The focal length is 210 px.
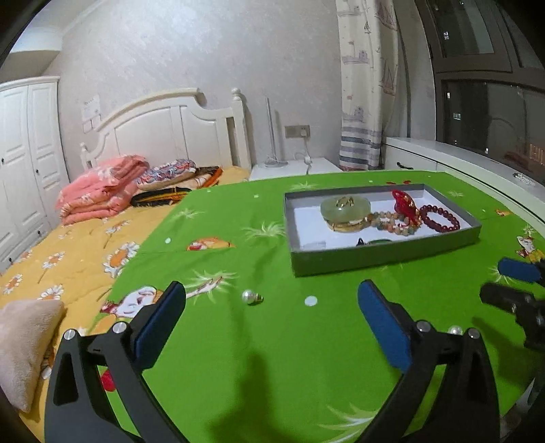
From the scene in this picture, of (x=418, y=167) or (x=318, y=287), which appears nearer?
(x=318, y=287)

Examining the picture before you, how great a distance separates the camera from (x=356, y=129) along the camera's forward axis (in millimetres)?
1039

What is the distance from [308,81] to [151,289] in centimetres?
148.0

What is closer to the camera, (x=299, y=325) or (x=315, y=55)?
(x=299, y=325)

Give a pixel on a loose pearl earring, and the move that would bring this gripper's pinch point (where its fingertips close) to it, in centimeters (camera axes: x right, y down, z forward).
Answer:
(251, 298), offset (-1.9, 3.5, 6.0)

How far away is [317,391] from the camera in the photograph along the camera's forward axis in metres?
0.110

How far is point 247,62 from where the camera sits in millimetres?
1114

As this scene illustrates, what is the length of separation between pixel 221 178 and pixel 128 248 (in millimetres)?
733

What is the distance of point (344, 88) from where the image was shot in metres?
1.009

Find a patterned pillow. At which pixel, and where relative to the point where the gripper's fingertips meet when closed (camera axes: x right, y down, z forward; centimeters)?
(167, 173), offset (-55.5, -30.3, 87.1)

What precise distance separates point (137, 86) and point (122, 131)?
376mm

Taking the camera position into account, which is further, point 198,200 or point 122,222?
point 122,222

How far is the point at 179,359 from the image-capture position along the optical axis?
138mm

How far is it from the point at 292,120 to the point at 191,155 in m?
0.745

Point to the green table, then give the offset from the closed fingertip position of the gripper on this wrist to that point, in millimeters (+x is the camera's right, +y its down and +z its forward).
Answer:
(306, 357), offset (27, 67, 5)

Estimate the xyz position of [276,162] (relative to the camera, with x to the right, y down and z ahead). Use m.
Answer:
(0.029, -0.419, 1.377)

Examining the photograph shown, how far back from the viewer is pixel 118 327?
0.198ft

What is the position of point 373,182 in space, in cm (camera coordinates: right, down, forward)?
(23.8, -9.7, 44.7)

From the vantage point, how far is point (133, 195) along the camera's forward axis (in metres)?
1.054

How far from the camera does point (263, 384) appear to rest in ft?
0.391

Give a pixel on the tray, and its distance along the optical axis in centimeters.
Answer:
(381, 257), 20.4 centimeters
